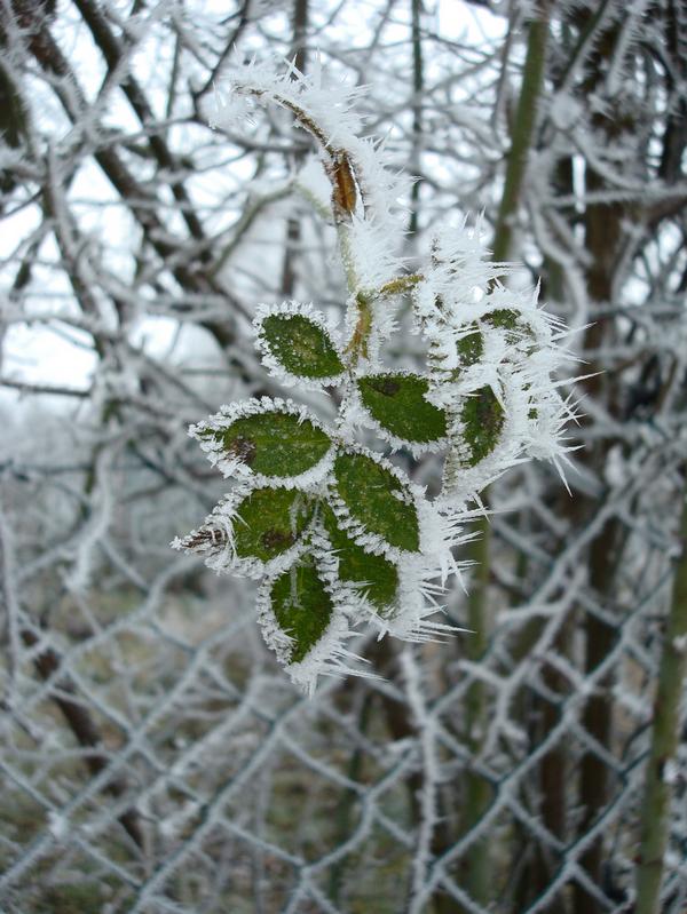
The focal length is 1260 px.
In terms of distance to the camera, between the thin tree trunk at pixel (x=481, y=543) and the frost-covered leaf at pixel (x=263, y=439) the larger belongs to the thin tree trunk.
A grasp on the frost-covered leaf at pixel (x=263, y=439) requires a jaw opening of about 0.018 m.
Along its longest axis, the frost-covered leaf at pixel (x=263, y=439) measures 0.034 m.
The actual length of the frozen plant sprig is close to 0.145 m.
